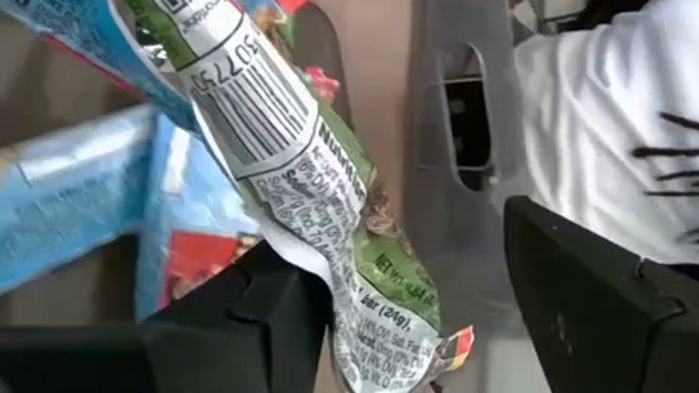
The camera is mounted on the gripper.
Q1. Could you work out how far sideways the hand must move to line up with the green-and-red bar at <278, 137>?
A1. 0.9 in to the left

